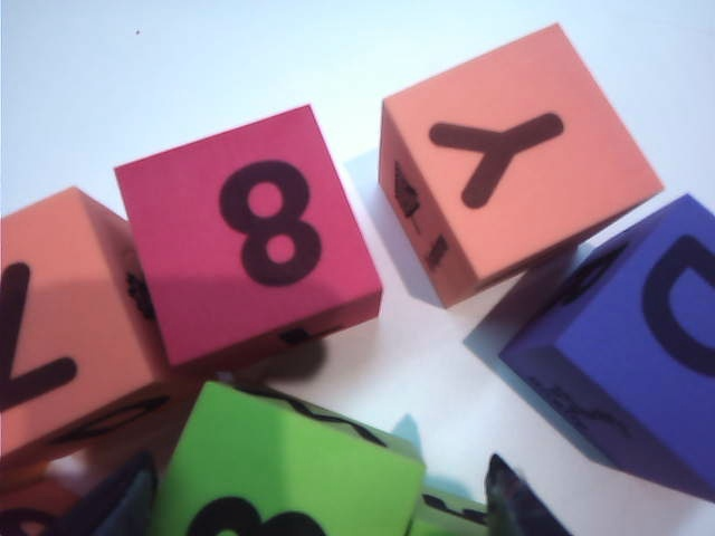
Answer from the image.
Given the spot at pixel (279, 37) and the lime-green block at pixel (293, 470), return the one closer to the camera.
The lime-green block at pixel (293, 470).
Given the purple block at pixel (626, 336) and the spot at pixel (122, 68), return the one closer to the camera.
The purple block at pixel (626, 336).
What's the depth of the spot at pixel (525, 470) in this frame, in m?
0.153 m.
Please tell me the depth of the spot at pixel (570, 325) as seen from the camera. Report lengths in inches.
4.5 in.
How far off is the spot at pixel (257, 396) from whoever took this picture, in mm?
116 mm.
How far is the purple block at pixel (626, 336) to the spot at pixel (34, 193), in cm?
18.2 cm.
